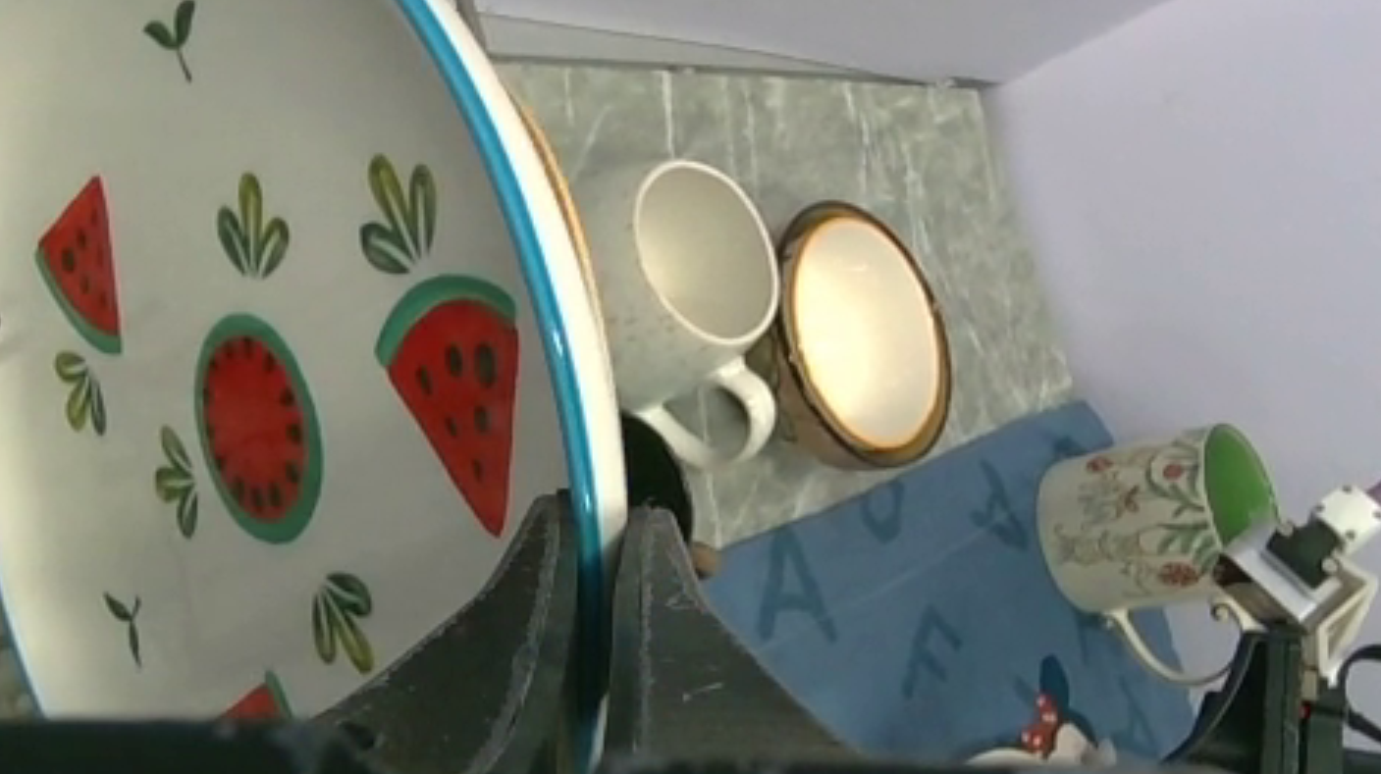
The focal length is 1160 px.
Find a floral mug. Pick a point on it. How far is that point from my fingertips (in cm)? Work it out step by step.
Where the fingertips would meet: pixel (612, 533), depth ≈ 14.9 cm
Floral mug: pixel (1138, 519), depth ≈ 68.0 cm
Ahead = object depth − fingertip depth = 68.0 − 14.9 = 53.1 cm
Right of the fingertips ≈ 29.0 cm
Down from the fingertips ≈ 5.5 cm
Distance = √(ahead² + right² + down²) = √(53.1² + 29.0² + 5.5²) = 60.8 cm
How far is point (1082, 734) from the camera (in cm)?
69.5
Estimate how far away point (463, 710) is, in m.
0.082
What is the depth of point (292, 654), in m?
0.206
